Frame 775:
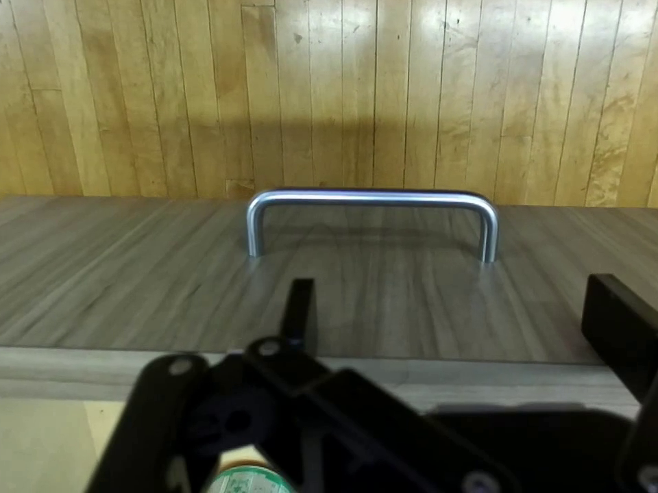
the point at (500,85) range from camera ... 89.6 cm
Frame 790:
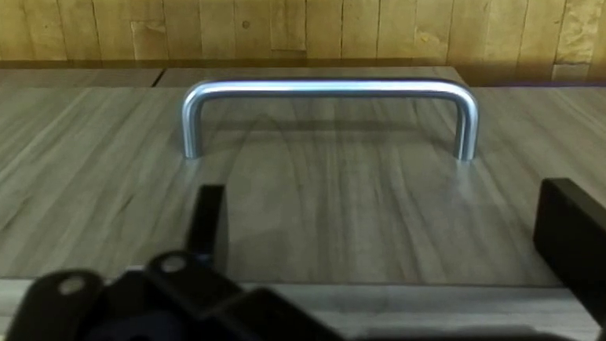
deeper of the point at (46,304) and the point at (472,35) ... the point at (472,35)
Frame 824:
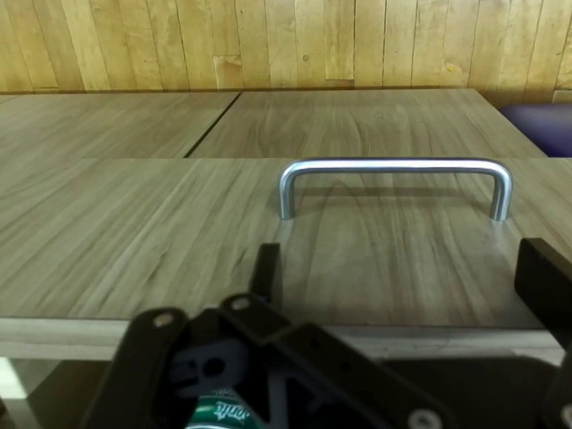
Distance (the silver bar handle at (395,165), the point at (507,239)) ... 6.0 cm
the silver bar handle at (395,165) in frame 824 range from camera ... 20.0 cm
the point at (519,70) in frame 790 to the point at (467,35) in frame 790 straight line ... 10.8 cm
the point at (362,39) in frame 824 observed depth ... 87.2 cm
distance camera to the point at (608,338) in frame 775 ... 14.2 cm
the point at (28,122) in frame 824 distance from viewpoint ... 69.4 cm
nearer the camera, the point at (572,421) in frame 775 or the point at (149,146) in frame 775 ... the point at (572,421) in frame 775
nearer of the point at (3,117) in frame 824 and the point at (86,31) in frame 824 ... the point at (3,117) in frame 824
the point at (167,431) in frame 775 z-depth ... 9.1 cm
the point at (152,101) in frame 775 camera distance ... 95.8 cm
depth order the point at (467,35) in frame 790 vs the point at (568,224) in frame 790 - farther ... the point at (467,35) in frame 790
